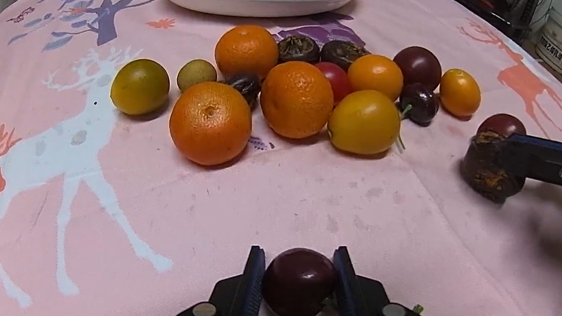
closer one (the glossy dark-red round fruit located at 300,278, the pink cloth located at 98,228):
glossy dark-red round fruit
